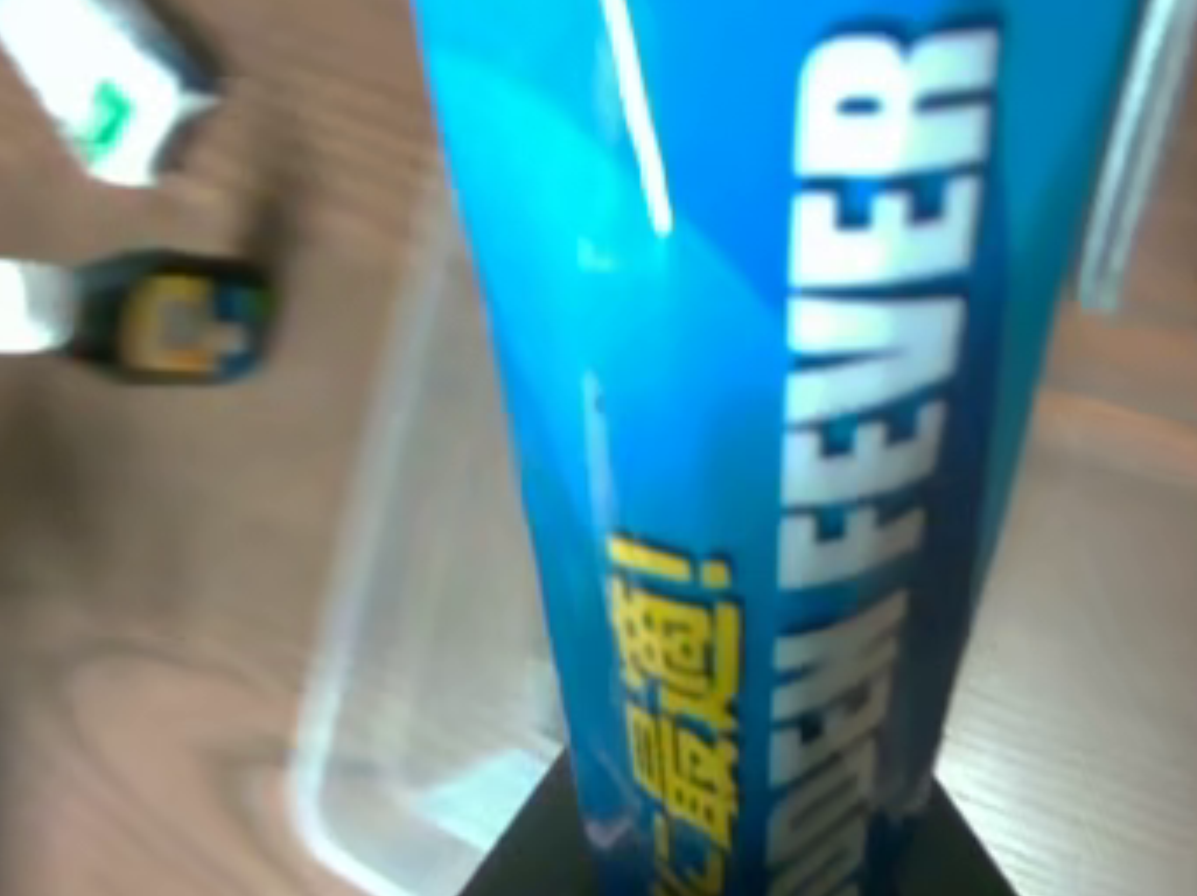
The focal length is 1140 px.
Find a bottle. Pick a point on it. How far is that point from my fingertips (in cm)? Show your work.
Where the fingertips would meet: pixel (733, 783), depth ≈ 9.5 cm
Bottle: pixel (159, 313), depth ≈ 41.5 cm
Forward = object depth − fingertip depth = 41.5 − 9.5 = 32.0 cm
Right of the fingertips ≈ -21.1 cm
Down from the fingertips ≈ -5.4 cm
Straight-line distance = √(forward² + right² + down²) = √(32.0² + (-21.1)² + (-5.4)²) = 38.7 cm
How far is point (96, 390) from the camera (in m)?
0.51
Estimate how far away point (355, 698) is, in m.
0.45
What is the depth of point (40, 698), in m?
0.51
